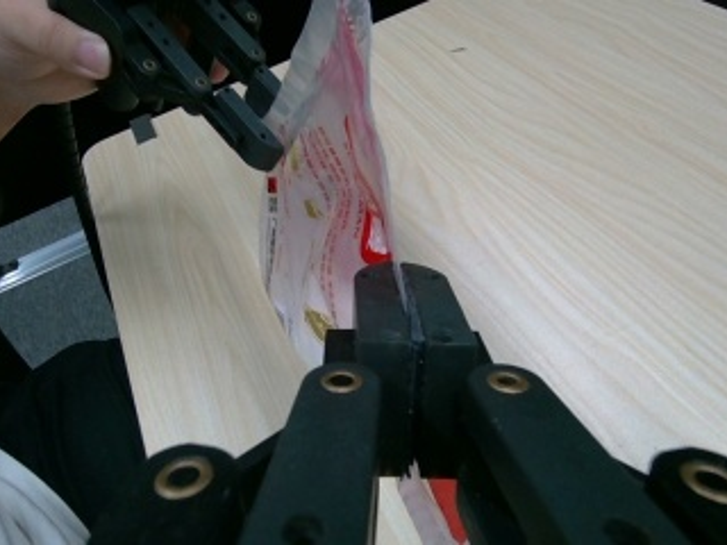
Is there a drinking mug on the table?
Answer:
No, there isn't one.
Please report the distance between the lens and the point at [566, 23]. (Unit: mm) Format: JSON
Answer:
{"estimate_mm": 484}
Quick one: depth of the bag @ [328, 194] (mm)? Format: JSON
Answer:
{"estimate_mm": 148}
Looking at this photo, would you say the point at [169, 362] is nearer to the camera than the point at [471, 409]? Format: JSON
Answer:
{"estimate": false}
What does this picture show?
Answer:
A black gripper in the foreground and another held by a hand are gripping a plastic bag with red printing above a pale wood-grain table.
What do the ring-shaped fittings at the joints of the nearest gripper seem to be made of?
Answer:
They seem to be made of a brass-coloured metal.
